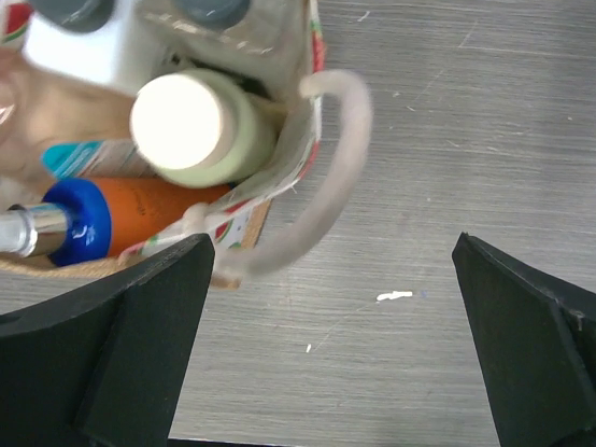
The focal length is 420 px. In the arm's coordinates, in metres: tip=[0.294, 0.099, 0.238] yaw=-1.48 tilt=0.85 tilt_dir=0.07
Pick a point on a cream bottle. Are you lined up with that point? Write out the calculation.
Cream bottle: pixel (199, 129)
Spot straight below the gripper: (331, 208)
Error right in the picture ~ -0.063 m
Error up in the picture ~ 0.048 m
Picture right, in the arm's axes = (cos(yaw), sin(yaw)) = (cos(-1.48), sin(-1.48)) = (0.091, -0.996)
Picture up, in the arm's axes = (-sin(yaw), cos(yaw)) = (0.996, 0.091)
Move = error right * picture right + error up * picture up = -0.063 * (0.091, -0.996) + 0.048 * (0.996, 0.091) = (0.042, 0.067) m
New position = tip + move = (0.294, 0.099) + (0.042, 0.067) = (0.336, 0.166) m
Distance to move = sqrt(0.042**2 + 0.067**2) = 0.079 m
Lined up (within 0.02 m)? 0.079 >= 0.02, so no
